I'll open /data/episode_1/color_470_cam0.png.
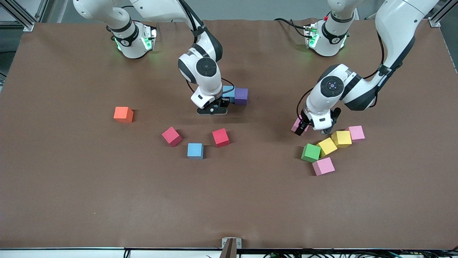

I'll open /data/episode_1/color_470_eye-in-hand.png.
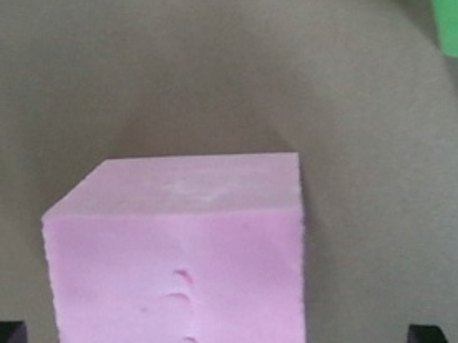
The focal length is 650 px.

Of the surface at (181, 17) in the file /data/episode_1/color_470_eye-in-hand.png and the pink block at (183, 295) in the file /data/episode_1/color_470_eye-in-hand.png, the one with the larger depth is the surface at (181, 17) in the file /data/episode_1/color_470_eye-in-hand.png.
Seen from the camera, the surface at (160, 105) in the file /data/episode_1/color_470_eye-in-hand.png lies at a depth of 20.9 centimeters.
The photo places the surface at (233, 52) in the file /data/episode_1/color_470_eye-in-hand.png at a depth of 20.3 centimeters.
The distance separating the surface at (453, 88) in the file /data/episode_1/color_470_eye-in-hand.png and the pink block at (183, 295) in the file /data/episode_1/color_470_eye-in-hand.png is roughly 10.8 centimeters.
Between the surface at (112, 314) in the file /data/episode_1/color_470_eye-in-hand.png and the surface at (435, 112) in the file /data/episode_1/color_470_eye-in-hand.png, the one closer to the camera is the surface at (112, 314) in the file /data/episode_1/color_470_eye-in-hand.png.
